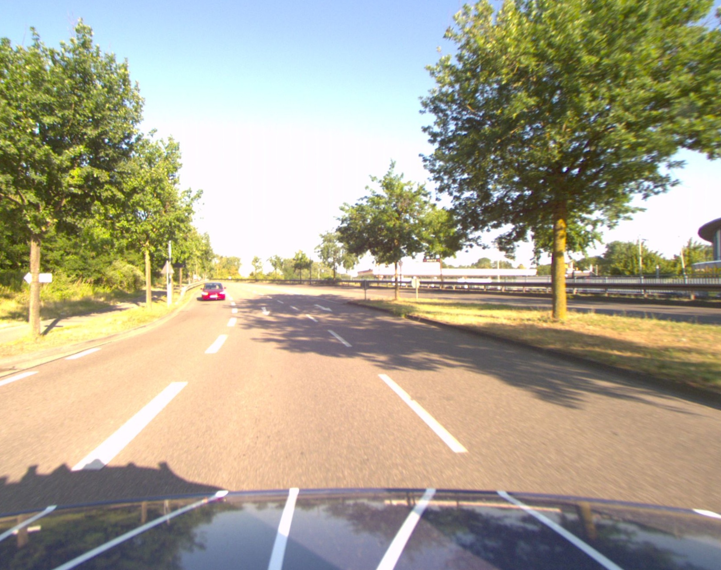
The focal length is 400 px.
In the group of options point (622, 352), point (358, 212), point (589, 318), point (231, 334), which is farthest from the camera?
point (358, 212)

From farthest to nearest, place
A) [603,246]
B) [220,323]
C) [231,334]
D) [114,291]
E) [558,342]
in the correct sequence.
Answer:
[114,291] > [603,246] > [220,323] > [231,334] > [558,342]

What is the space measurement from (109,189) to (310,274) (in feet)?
185

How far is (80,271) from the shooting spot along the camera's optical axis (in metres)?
30.5

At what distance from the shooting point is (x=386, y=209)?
2160cm

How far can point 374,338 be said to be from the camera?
453 inches

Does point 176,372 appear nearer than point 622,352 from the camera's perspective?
Yes

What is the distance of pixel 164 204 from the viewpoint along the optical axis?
63.8 feet

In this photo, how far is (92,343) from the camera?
10575 millimetres

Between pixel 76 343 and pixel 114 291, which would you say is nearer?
pixel 76 343

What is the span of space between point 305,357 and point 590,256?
24432 millimetres

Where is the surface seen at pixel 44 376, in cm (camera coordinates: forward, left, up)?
(718, 639, -186)

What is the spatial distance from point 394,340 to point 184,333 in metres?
7.46

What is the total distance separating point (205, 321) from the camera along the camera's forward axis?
56.1 ft

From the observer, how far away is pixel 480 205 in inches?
556

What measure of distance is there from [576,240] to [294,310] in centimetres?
1696

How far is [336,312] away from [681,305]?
46.7 ft

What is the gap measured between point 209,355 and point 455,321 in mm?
7742

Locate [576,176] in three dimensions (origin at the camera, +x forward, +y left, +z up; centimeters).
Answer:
(1289, -603, 313)

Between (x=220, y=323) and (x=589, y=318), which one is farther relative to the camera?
(x=220, y=323)

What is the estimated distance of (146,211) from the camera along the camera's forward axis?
17790 millimetres

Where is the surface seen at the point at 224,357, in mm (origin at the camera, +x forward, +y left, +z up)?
(9034, 3226, -1692)

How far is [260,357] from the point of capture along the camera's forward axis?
894cm
